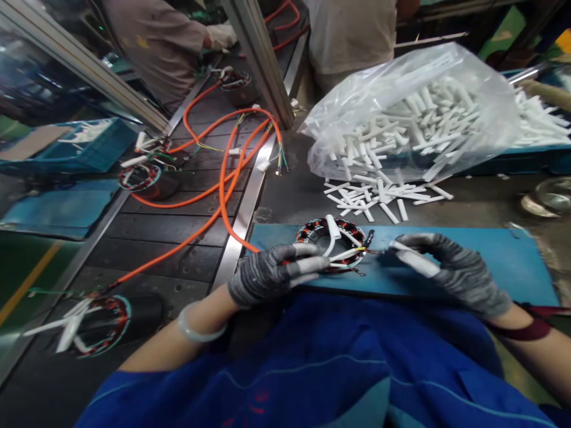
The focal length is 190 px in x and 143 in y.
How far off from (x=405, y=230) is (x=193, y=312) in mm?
408

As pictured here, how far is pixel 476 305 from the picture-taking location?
0.175 m

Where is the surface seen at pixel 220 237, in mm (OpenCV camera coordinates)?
(-156, 75, 466)

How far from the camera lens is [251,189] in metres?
0.511

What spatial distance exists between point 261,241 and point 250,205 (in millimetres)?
132

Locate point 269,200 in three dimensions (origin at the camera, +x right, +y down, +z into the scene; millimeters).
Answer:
(-40, -44, 472)

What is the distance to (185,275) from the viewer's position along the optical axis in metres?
0.444

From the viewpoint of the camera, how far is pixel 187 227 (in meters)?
0.516

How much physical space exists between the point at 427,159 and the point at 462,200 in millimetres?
143

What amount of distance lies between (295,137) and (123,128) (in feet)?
2.286

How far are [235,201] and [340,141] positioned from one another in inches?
12.73

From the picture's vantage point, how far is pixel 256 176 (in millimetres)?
528

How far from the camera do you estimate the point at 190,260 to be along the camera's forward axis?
0.462 metres

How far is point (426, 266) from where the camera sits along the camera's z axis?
195mm

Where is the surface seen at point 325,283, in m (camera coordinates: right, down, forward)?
(0.076, 0.175, 0.351)

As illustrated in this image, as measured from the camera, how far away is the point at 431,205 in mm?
365

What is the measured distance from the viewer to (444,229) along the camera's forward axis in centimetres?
33.6
